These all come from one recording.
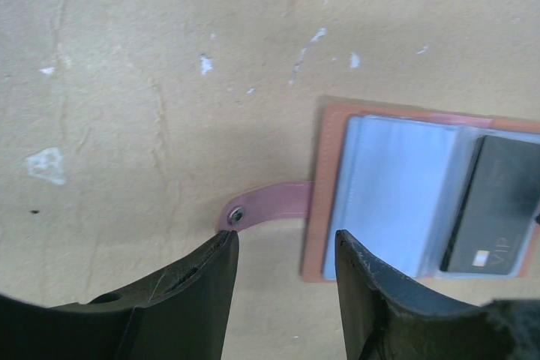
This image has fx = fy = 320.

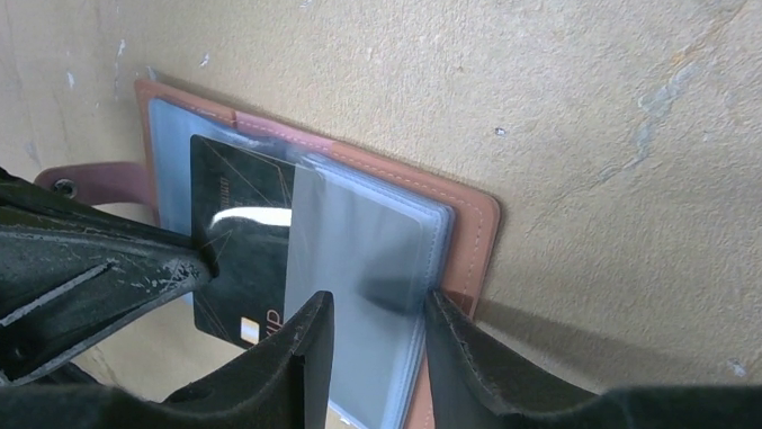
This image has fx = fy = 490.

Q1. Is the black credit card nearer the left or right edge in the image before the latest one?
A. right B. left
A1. A. right

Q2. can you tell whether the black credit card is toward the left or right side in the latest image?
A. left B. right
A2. A. left

